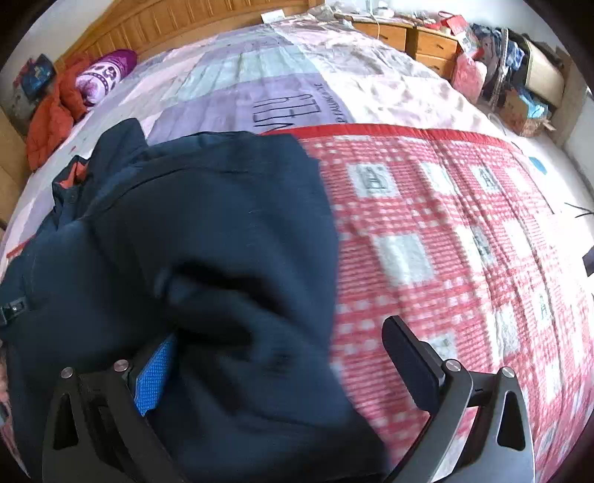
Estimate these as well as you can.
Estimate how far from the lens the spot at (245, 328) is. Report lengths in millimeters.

88 mm.

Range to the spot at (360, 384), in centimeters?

12.8 cm.

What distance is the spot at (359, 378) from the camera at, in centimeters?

13.0 cm.

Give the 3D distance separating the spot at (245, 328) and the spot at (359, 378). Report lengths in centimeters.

9.2 cm.

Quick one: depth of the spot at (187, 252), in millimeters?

90 mm.

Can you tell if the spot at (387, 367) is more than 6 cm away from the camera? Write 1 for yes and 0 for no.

1

